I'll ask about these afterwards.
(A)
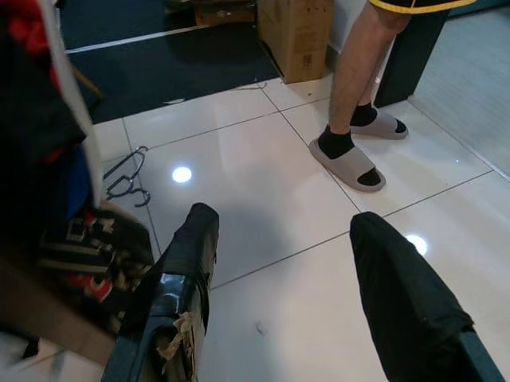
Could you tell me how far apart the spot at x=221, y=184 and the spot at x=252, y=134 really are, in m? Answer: 0.268 m.
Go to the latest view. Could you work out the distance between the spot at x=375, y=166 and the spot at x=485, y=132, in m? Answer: 0.490 m.
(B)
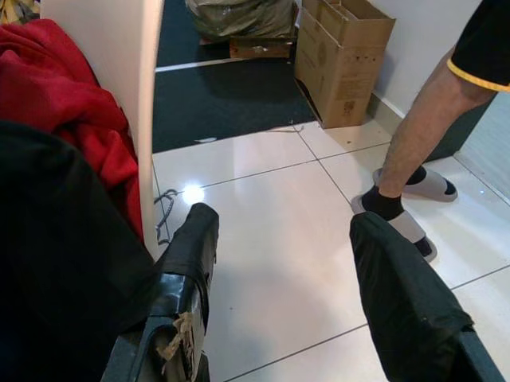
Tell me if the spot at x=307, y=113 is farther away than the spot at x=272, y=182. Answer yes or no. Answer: Yes.
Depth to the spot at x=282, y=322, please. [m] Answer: 0.826 m.
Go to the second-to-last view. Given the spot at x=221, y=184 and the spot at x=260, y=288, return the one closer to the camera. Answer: The spot at x=260, y=288.
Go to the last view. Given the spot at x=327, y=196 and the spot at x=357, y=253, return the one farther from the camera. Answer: The spot at x=327, y=196.
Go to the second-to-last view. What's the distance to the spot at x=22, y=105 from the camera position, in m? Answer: 0.252 m.
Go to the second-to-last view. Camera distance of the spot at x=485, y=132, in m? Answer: 1.225 m.
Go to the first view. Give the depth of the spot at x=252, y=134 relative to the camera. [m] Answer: 1.237 m.
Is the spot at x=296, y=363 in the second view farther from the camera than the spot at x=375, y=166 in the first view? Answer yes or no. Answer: No.
